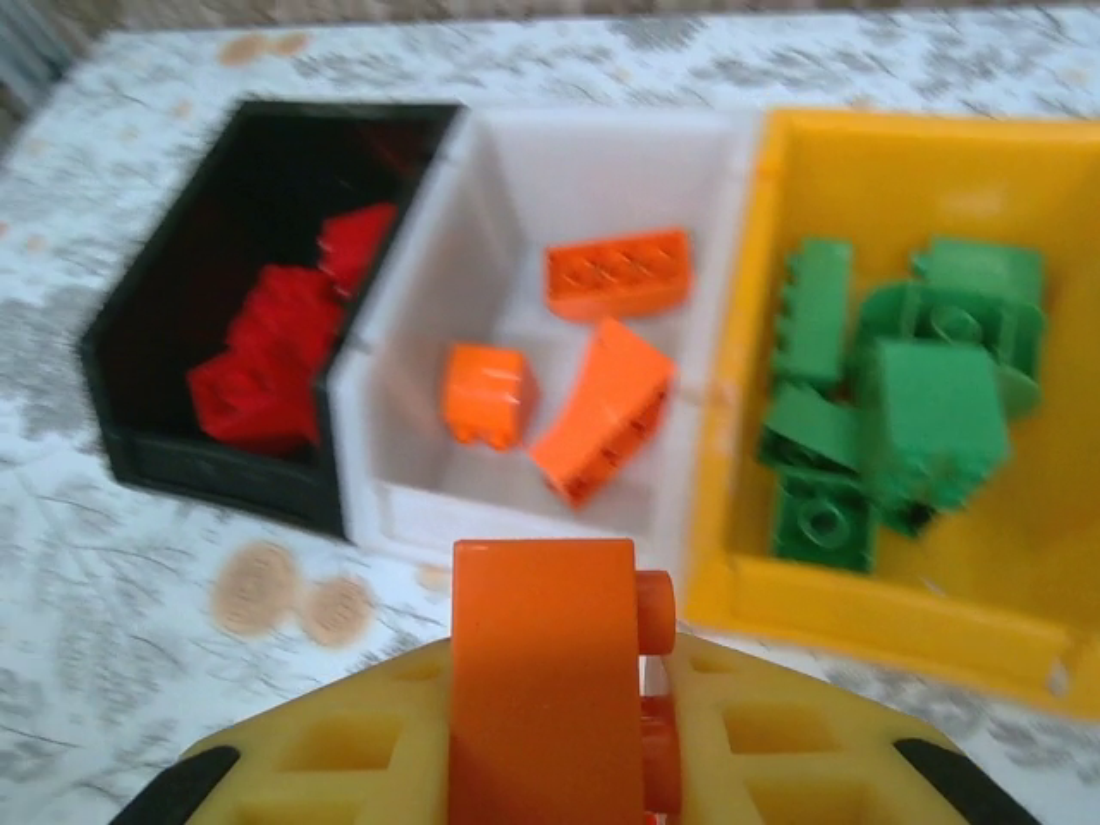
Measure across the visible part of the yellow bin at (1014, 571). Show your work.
True span ≈ 18.1 cm
Opposite edges: (892, 664), (914, 116)
Apparent span = √((914 − 892)² + (664 − 116)²) = 548 px
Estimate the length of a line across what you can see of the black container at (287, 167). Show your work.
True span ≈ 17.9 cm
Opposite edges: (196, 497), (302, 104)
Apparent span = √((302 − 196)² + (497 − 104)²) = 407 px
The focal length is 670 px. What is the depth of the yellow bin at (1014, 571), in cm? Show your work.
Distance = focal length × true span / apparent span = 670 × 18.1 / 548 = 22.1 cm
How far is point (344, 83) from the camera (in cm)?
44.2
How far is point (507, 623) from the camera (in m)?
0.073
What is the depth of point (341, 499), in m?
0.242
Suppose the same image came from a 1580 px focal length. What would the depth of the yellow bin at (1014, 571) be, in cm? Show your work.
Distance = focal length × true span / apparent span = 1580 × 18.1 / 548 = 52.2 cm
